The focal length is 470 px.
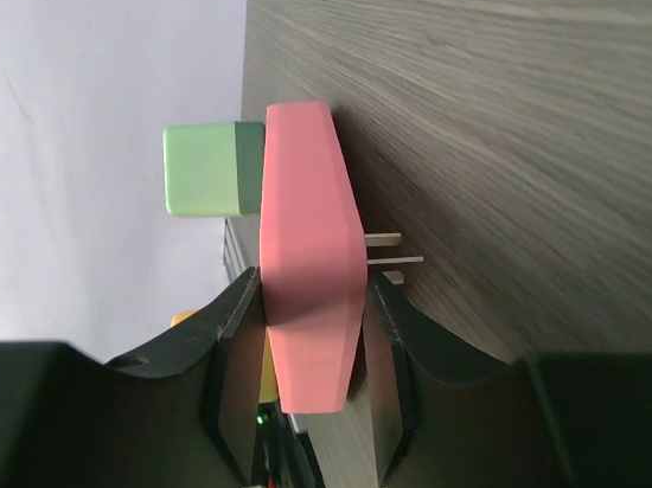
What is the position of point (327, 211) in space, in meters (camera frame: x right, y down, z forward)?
(0.001, -0.010, 0.141)

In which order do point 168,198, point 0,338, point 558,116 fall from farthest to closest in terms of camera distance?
point 0,338, point 168,198, point 558,116

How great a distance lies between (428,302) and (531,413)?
0.391 ft

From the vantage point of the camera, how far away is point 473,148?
0.421ft

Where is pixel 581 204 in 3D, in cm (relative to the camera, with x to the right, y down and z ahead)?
(5.3, -0.8, 9.6)

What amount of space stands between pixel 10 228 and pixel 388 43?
509 millimetres

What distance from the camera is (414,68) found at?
154mm

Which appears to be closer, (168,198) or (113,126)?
(168,198)

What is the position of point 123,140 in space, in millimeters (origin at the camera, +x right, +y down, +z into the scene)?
(-217, -111, 491)

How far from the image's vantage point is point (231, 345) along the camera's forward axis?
0.289 ft

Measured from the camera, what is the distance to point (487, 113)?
12.1 cm

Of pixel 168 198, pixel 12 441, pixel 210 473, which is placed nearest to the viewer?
pixel 12 441

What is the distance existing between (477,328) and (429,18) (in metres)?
0.10

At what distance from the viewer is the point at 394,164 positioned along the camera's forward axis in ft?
0.57

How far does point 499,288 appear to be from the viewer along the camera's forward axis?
12.2 cm

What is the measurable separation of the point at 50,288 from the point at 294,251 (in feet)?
1.80

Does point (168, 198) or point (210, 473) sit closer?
point (210, 473)

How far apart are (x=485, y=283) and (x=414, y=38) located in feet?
0.28

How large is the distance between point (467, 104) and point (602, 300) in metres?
0.06

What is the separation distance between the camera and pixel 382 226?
0.18 metres

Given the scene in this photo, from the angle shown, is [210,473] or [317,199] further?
[317,199]

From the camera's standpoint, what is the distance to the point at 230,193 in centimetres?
20.5

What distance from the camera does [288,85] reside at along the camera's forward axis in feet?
0.97
